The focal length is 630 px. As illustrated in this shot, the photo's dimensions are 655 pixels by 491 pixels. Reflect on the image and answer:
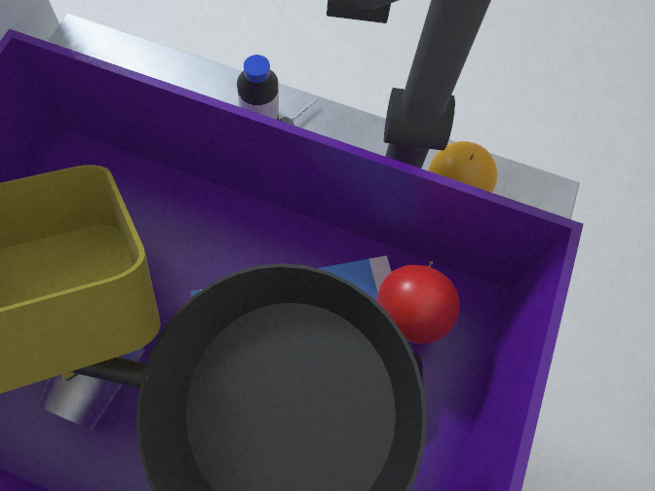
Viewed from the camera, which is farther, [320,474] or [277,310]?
[277,310]

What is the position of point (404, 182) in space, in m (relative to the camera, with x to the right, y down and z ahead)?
(0.074, -0.061, 0.613)

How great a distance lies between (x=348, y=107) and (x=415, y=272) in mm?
289

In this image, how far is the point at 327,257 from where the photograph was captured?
0.737m

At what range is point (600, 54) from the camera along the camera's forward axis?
5.795 ft

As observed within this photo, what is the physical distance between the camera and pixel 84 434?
2.098 feet

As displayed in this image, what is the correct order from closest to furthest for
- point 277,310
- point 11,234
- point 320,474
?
point 320,474 → point 277,310 → point 11,234

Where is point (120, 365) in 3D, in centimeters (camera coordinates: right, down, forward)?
(-17.8, 10.4, 53.3)

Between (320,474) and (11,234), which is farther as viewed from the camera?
(11,234)

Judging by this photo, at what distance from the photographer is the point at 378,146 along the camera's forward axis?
80.5cm

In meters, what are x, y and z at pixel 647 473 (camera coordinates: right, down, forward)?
(0.654, 0.468, 1.332)

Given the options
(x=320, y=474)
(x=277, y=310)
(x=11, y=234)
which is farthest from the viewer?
(x=11, y=234)

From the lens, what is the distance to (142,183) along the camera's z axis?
759 mm

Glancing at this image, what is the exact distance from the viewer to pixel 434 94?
55.2cm

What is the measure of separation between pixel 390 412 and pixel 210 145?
0.347 metres

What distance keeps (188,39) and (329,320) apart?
4.484 feet

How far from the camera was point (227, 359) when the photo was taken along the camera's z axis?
0.560 m

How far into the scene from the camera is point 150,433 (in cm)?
52.4

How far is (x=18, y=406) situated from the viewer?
2.118 ft

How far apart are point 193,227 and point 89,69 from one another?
211 mm

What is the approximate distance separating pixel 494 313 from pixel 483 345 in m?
0.041

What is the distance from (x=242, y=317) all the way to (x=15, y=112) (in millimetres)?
359
